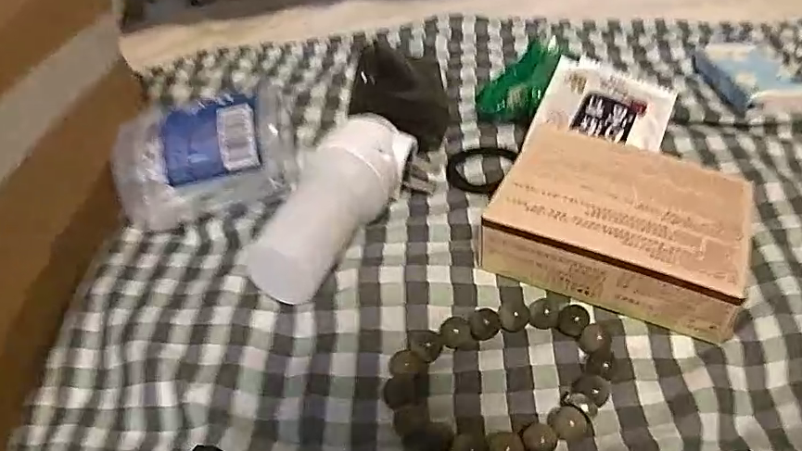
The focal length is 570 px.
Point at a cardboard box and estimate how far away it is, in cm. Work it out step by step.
Pixel: (630, 231)
Endpoints: (498, 189), (748, 266)
Span in pixels = sqrt((748 - 498)^2 + (266 - 189)^2) = 262 px
Physical span: about 10.3 cm
Depth = focal length * physical span / span in pixels = 570 * 10.3 / 262 = 22.4 cm
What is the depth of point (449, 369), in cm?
21.0
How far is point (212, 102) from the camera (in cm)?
24.8
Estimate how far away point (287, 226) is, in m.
0.221
